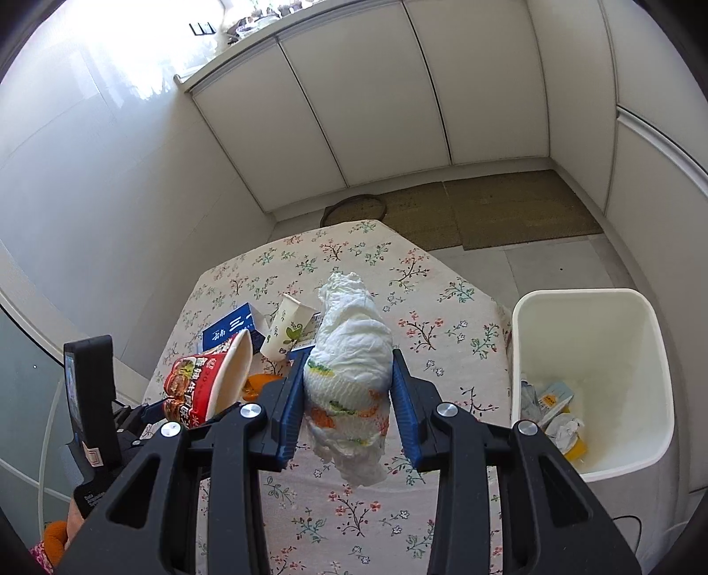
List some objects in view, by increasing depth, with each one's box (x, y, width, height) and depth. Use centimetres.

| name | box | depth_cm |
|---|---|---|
| crumpled white tissue | [304, 272, 88, 215] | 10.2 |
| white paper cup | [260, 294, 57, 68] | 31.3 |
| blue box | [202, 303, 67, 50] | 37.8 |
| brown floor mat | [326, 170, 276, 81] | 76.2 |

